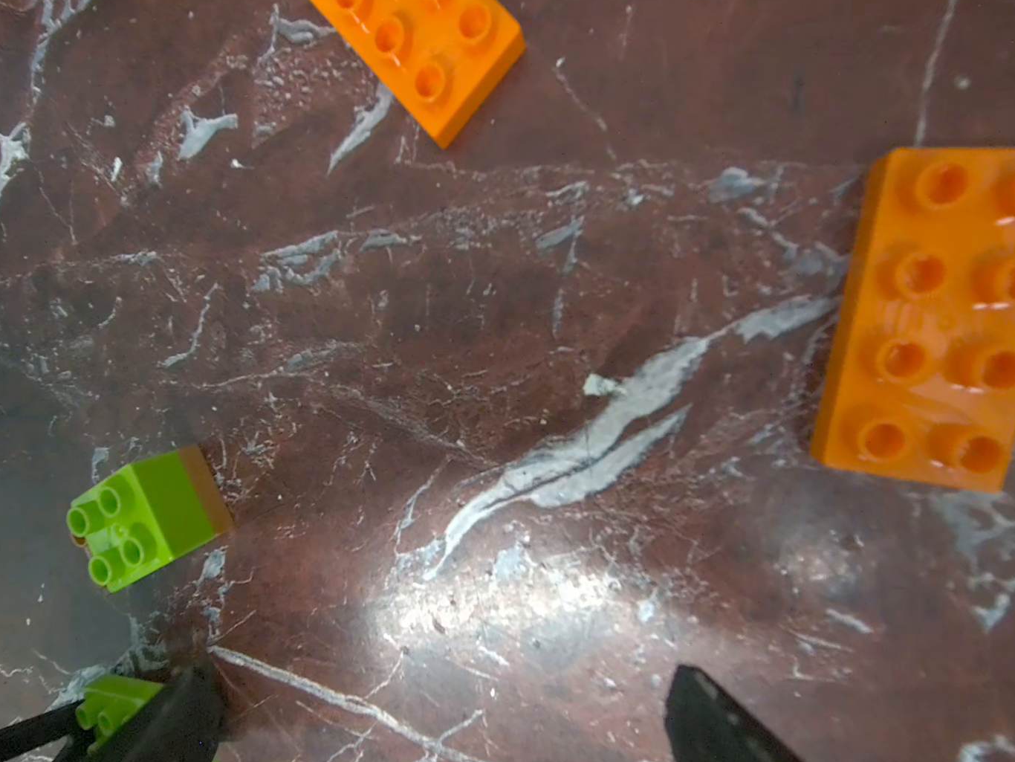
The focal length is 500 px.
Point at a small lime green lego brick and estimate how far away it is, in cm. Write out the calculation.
Position in the image: (148, 514)
Opposite edges: (121, 468), (171, 561)
Apparent span = √((171 − 121)² + (561 − 468)²) = 106 px
True span ≈ 3.1 cm
Depth = focal length × true span ÷ apparent span = 500 × 3.1 ÷ 106 = 14.6 cm
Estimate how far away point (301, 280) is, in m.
0.162
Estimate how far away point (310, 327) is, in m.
0.163
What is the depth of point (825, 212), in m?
0.116
